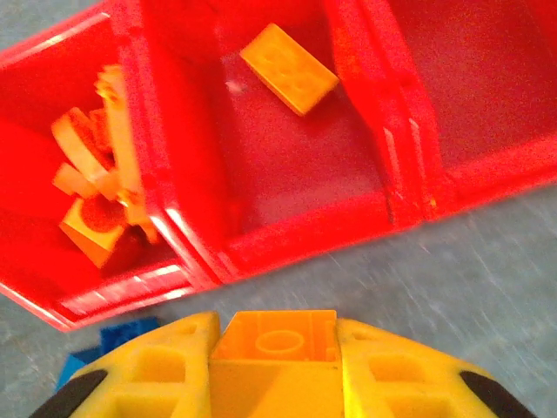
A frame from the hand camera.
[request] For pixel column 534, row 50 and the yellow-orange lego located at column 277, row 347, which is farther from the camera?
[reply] pixel column 534, row 50
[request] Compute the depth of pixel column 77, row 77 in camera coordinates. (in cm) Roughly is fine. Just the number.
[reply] 23
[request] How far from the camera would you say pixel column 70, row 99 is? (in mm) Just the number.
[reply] 251
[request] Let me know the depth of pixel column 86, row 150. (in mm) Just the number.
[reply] 225
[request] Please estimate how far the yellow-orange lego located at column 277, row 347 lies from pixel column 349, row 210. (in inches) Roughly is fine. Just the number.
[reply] 4
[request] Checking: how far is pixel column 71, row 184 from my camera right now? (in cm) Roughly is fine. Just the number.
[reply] 24
